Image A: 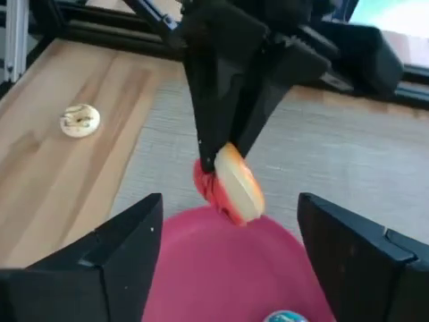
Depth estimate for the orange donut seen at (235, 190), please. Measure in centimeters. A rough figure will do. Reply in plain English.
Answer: The depth is 14 cm.
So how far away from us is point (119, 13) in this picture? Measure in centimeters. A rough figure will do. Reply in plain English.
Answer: 49 cm from the camera.
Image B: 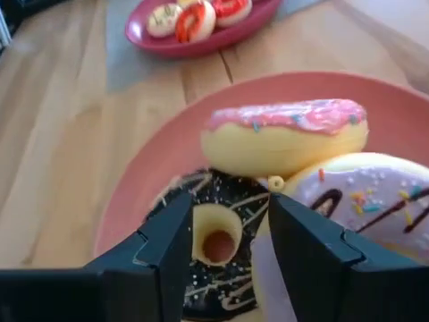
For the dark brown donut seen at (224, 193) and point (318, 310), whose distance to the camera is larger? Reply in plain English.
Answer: The dark brown donut seen at (224, 193) is further.
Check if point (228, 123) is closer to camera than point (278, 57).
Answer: yes
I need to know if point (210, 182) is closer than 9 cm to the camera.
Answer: no
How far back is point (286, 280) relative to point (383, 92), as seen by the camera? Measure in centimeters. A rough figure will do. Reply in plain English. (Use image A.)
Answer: Around 10 cm, I think.
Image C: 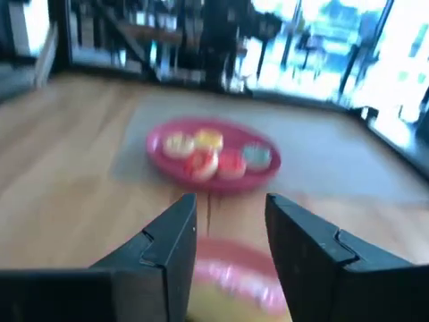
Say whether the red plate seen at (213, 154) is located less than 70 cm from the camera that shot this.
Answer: yes
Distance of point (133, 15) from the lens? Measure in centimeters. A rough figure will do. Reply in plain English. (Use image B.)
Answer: It's roughly 36 cm from the lens.
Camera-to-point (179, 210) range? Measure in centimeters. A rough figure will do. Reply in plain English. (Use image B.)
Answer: Looks like 9 cm.
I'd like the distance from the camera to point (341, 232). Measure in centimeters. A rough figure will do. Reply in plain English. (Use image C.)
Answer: Approximately 7 cm.
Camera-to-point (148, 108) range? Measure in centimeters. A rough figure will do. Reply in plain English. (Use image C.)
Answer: About 59 cm from the camera.
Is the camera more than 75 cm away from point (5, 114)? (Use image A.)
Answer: no
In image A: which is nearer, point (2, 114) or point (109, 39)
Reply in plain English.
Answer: Point (2, 114), it seems.
